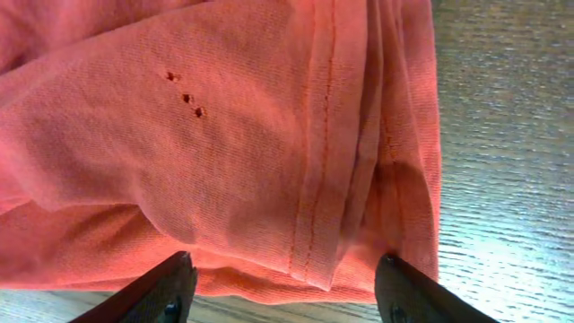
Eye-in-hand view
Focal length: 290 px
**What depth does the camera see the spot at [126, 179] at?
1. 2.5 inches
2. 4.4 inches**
2.

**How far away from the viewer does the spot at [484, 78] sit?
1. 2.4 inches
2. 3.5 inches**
2.

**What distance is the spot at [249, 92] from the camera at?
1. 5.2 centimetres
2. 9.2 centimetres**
2.

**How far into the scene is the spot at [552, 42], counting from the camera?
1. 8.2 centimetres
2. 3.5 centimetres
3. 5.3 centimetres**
1.

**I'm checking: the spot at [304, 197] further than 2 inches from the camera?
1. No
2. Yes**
2.

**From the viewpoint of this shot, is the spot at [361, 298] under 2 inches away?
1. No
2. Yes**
1.

